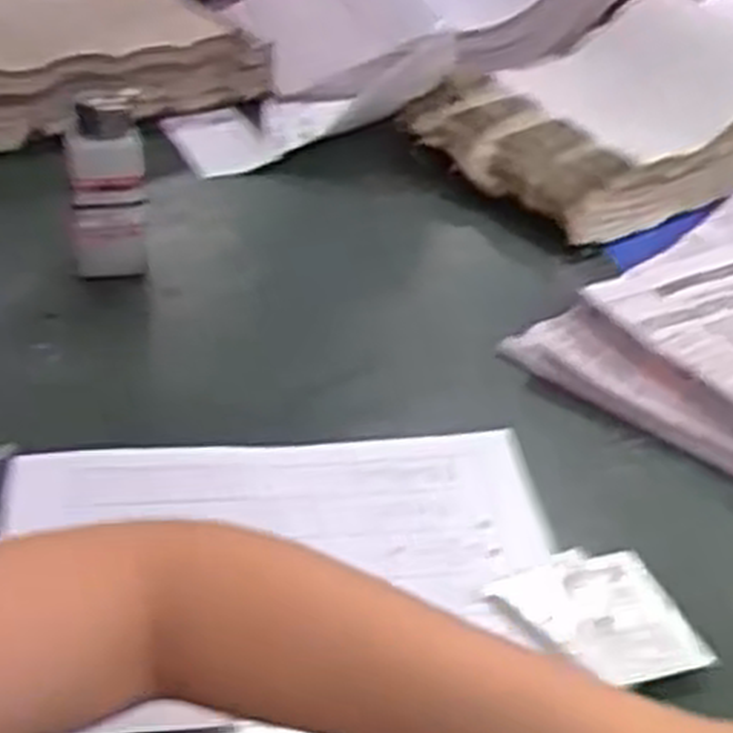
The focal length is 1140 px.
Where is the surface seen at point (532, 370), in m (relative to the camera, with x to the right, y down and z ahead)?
(0.114, 0.003, 0.777)

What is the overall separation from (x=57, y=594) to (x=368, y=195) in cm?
64.3

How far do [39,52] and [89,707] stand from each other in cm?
77.8

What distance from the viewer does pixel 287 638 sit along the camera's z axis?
39.7cm

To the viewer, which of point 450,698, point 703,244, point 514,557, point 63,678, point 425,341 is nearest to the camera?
point 450,698

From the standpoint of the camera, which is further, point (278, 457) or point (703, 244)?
point (703, 244)

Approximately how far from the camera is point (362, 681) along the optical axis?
1.284 feet

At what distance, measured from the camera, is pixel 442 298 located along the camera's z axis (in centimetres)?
85.1

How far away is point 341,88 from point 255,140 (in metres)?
0.135

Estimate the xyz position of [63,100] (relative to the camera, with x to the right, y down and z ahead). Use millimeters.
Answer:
(-265, -233, 1025)

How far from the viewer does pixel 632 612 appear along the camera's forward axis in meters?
0.581

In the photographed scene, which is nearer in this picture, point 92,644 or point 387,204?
point 92,644

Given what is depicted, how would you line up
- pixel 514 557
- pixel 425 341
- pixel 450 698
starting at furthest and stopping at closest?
1. pixel 425 341
2. pixel 514 557
3. pixel 450 698

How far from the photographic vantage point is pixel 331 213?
959 millimetres

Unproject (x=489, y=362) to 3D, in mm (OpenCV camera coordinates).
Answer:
(85, -3, 782)

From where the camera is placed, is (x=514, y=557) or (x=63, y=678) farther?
(x=514, y=557)

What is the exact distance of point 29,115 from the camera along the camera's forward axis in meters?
1.017

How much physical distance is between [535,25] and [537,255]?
436mm

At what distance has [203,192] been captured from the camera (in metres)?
0.973

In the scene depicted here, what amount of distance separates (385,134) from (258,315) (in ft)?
1.064

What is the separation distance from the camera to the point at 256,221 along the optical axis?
3.094ft

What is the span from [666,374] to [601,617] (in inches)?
9.43

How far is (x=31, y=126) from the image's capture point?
1.016 m
